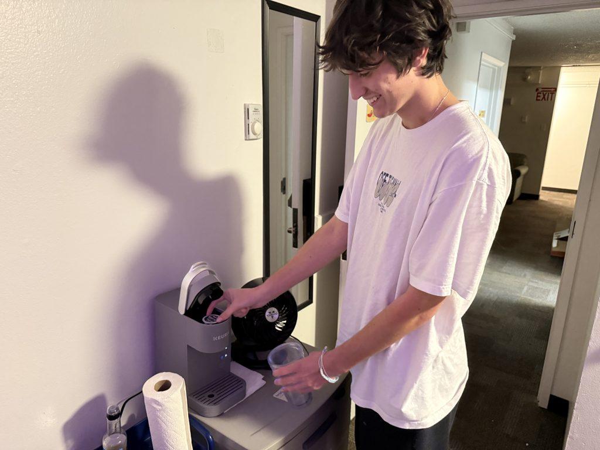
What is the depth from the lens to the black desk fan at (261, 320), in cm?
132.1
